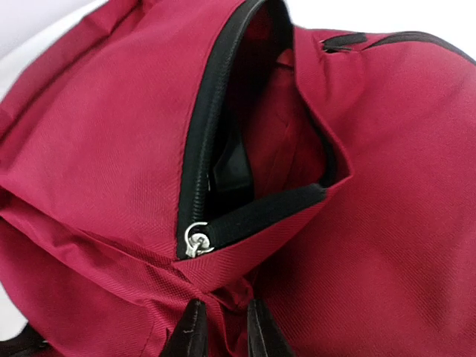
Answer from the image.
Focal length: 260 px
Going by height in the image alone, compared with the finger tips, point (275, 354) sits lower.
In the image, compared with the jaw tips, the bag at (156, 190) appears higher.
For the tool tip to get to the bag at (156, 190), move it 3 centimetres left, 4 centimetres up and 3 centimetres forward.
